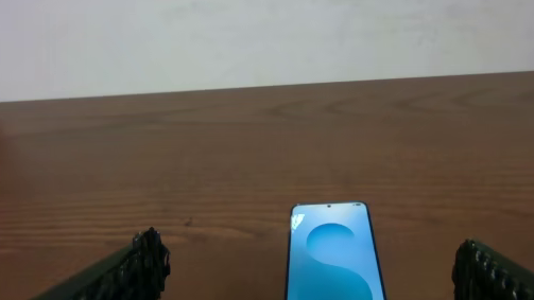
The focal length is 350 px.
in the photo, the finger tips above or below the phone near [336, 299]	above
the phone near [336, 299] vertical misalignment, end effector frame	5.7 in down
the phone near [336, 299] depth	9.9 in
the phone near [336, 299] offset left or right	0.8 in right
